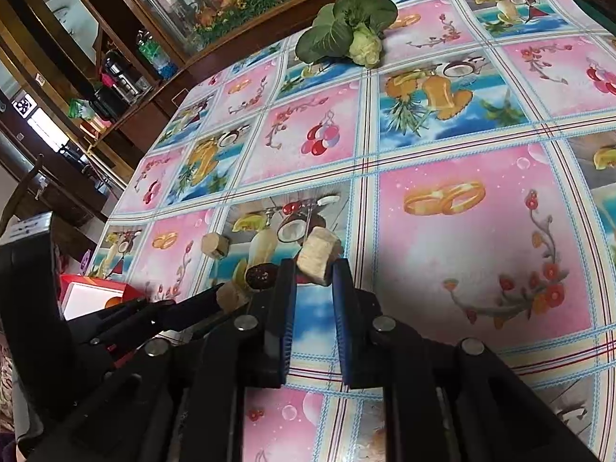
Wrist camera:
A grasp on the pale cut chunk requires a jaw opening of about 1.4 centimetres.
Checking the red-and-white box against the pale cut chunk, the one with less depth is the pale cut chunk.
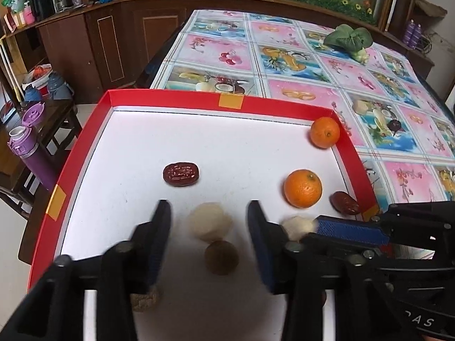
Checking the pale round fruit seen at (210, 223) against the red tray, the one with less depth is the pale round fruit.
